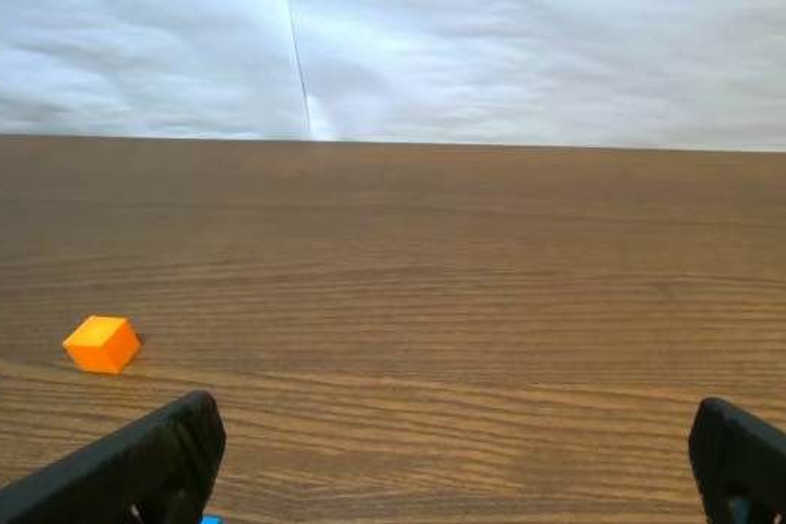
To be in line with the orange cube located at (103, 344), the fingertips should slide 0.226 m to the left.
The along-axis distance from the fingertips to the orange cube located at (103, 344) works out to 0.171 m.
